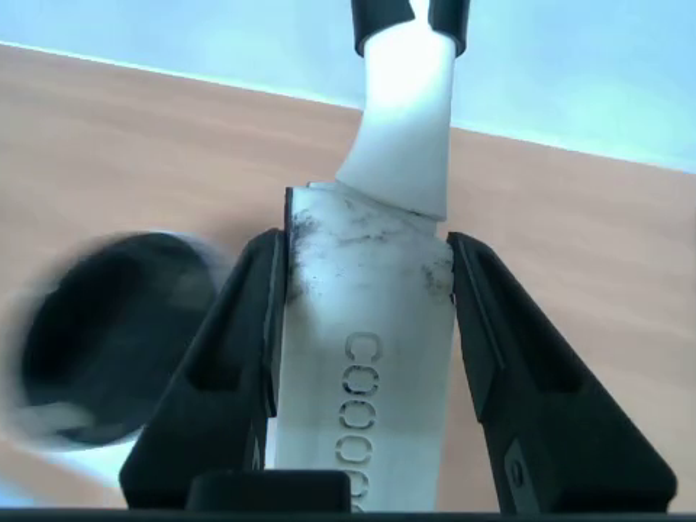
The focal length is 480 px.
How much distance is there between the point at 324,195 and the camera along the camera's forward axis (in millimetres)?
129

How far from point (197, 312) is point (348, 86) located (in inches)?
18.71

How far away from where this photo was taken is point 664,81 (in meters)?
0.50

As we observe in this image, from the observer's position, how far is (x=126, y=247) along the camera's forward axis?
1.021ft

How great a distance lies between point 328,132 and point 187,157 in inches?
7.99

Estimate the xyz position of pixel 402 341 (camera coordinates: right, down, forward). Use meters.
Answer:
(0.014, 0.020, 0.122)

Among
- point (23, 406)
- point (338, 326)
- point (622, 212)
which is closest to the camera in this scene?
point (338, 326)

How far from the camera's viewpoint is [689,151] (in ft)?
1.81

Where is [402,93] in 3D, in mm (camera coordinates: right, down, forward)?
(15, -48, 135)

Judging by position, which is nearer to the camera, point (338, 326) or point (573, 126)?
point (338, 326)

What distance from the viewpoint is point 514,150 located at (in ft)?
2.02

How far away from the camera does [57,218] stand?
2.017ft

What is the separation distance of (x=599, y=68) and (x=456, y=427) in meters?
0.40

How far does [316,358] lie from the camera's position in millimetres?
120

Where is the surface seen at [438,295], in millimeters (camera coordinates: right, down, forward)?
(23, 9, 125)

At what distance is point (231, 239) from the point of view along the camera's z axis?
0.56 m

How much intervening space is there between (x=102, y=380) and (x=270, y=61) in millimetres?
546

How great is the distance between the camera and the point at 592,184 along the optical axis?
572mm

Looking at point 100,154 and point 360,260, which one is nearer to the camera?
point 360,260

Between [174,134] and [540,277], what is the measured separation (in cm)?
54.5

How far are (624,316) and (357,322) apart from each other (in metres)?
0.44

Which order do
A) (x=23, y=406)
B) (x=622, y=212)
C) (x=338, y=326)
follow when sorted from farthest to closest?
(x=622, y=212), (x=23, y=406), (x=338, y=326)

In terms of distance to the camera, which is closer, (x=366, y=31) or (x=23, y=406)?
(x=366, y=31)
